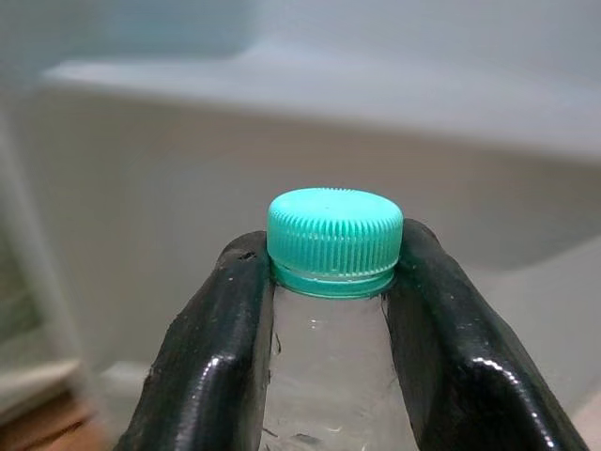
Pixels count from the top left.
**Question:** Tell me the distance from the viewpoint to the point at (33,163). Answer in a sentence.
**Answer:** It's 6.8 inches away.

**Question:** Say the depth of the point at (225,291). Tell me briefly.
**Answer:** Around 2.7 inches.

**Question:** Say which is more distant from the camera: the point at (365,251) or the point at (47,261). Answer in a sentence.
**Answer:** The point at (47,261) is deeper.

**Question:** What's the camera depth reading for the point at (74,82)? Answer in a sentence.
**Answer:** It's about 6.2 inches away.

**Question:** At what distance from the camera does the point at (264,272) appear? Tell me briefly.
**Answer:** 2.9 inches from the camera.

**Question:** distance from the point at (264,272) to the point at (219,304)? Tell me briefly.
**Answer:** ~0.5 inches

